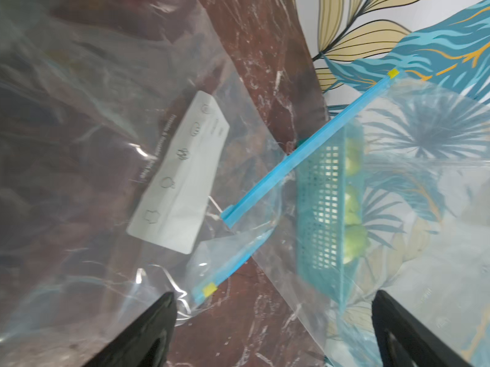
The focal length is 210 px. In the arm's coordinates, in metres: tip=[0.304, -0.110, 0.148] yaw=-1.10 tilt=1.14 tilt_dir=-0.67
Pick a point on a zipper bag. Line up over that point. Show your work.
Zipper bag: pixel (76, 133)
Where the gripper would land: (119, 249)
Offset right in the picture ≈ -0.020 m
Offset up in the picture ≈ 0.078 m
Picture right, in the arm's axes = (cos(yaw), sin(yaw)) = (cos(-1.10), sin(-1.10)) = (0.454, -0.891)
Picture up, in the arm's axes = (-sin(yaw), cos(yaw)) = (0.891, 0.454)
Move = offset right × picture right + offset up × picture up = -0.020 × (0.454, -0.891) + 0.078 × (0.891, 0.454) = (0.060, 0.053) m
Target = tip + move = (0.304, -0.110) + (0.060, 0.053) = (0.364, -0.057) m
Length of the move = √(0.060² + 0.053²) = 0.080 m
Lined up before moving (within 0.02 m)? 0.080 ≥ 0.02, so no
